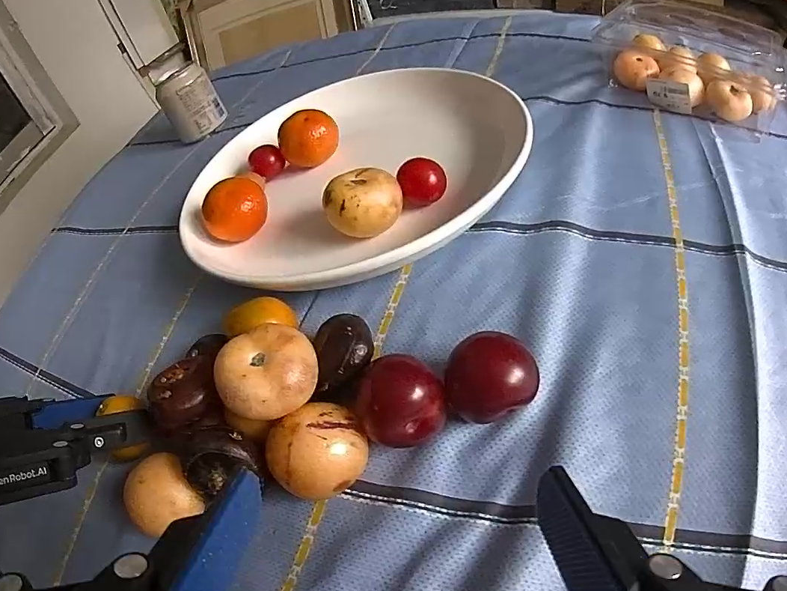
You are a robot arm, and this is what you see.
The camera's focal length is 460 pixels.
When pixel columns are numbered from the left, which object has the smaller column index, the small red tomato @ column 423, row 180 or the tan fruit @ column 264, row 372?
The tan fruit

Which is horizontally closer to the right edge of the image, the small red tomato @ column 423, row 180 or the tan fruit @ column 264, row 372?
The small red tomato

